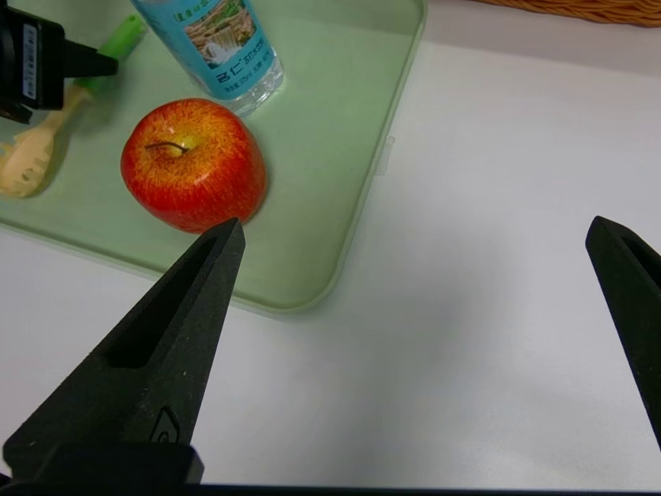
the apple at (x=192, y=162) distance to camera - 0.252 m
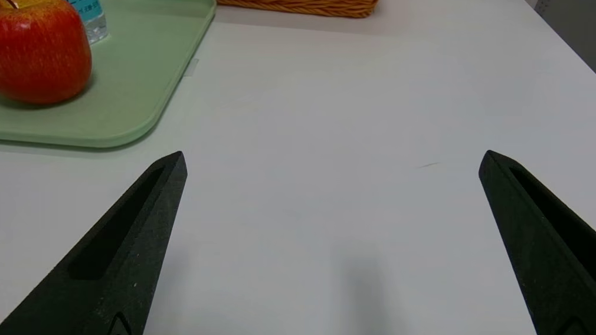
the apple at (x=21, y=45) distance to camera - 0.246 m
